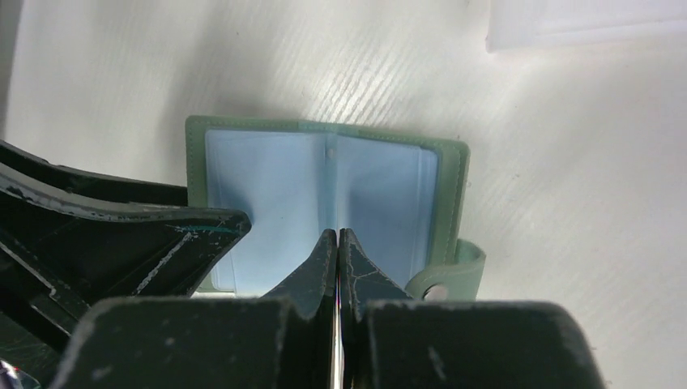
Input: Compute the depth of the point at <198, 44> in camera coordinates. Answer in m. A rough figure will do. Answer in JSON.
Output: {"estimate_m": 0.21}
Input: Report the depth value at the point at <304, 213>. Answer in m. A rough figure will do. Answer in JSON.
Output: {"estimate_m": 0.20}
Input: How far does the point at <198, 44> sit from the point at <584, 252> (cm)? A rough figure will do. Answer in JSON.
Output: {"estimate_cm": 24}
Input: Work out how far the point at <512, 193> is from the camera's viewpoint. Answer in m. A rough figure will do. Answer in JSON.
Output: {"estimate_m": 0.17}
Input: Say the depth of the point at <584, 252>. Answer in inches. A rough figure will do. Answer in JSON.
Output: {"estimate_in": 7}
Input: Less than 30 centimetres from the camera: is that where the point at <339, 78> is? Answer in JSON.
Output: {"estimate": true}
